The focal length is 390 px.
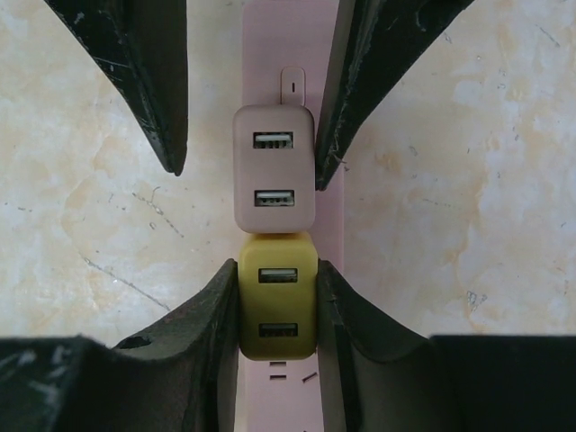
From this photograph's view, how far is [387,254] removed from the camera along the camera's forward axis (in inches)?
8.00

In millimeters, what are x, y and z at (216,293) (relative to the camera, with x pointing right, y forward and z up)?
(-19, 104, -21)

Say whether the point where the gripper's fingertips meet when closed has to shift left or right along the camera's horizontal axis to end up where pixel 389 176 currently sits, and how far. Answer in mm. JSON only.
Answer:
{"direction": "right", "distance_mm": 54}

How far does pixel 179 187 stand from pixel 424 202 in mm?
126

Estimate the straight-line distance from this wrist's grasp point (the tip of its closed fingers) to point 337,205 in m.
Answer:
0.040

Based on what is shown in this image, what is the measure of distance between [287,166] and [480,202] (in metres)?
0.133

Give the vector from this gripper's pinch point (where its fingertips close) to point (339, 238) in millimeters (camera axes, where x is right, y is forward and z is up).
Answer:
(24, 22, 12)

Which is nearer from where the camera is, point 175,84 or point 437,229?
point 175,84

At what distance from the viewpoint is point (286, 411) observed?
168 mm

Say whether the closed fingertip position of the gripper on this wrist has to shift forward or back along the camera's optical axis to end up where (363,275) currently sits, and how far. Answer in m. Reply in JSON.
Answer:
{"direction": "forward", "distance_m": 0.054}

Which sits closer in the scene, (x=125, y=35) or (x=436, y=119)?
(x=125, y=35)

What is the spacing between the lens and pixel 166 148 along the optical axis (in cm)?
12.2

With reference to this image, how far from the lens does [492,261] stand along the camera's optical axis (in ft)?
0.683

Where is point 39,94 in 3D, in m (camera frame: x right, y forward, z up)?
(-0.118, 0.185, 0.058)

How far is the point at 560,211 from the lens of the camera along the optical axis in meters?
0.210

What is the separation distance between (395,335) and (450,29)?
18.0cm

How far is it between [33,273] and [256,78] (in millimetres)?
142

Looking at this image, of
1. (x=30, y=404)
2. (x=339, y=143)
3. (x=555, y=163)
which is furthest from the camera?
(x=555, y=163)

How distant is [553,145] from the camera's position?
0.679 feet

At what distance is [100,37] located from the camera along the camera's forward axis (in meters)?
0.086

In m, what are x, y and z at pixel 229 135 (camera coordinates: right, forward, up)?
(-0.029, 0.193, 0.040)

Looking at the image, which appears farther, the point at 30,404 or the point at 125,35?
the point at 125,35

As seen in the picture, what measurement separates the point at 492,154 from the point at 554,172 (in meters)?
0.038

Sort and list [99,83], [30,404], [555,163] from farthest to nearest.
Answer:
[555,163] > [99,83] > [30,404]

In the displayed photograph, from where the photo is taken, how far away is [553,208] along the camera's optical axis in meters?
0.209

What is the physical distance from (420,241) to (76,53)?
194 mm

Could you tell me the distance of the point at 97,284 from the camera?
0.192 metres
